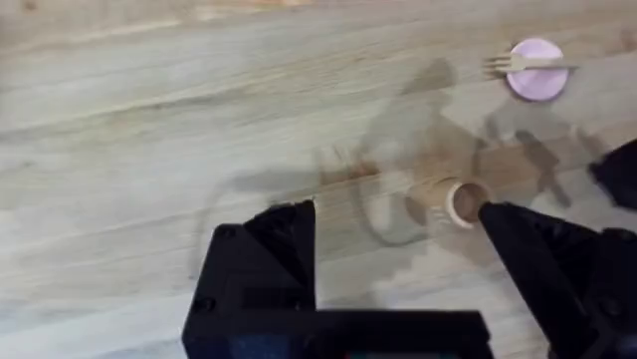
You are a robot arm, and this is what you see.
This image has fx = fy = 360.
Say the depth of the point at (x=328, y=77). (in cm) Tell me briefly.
It's roughly 45.5 centimeters from the lens.
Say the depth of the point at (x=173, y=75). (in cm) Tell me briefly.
It's roughly 44.6 centimeters from the lens.
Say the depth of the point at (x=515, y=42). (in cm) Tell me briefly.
It's roughly 47.0 centimeters from the lens.
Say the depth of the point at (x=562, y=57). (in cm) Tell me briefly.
It's roughly 46.0 centimeters from the lens.
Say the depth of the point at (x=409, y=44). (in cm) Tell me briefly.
It's roughly 46.3 centimeters from the lens.
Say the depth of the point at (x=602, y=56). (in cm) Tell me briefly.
It's roughly 47.5 centimeters from the lens.
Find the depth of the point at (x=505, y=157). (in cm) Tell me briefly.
I'd say 45.8 centimeters.
